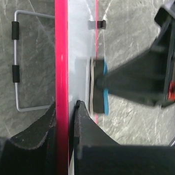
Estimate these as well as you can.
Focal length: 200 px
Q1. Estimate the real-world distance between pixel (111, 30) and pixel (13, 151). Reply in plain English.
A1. 415 millimetres or so.

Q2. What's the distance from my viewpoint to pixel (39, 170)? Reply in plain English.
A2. Depth: 54 millimetres.

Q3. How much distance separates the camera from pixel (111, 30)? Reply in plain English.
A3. It's roughly 424 millimetres from the lens.

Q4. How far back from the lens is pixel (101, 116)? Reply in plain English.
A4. It's 423 millimetres away.

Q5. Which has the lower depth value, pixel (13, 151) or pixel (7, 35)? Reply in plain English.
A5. That's pixel (13, 151).

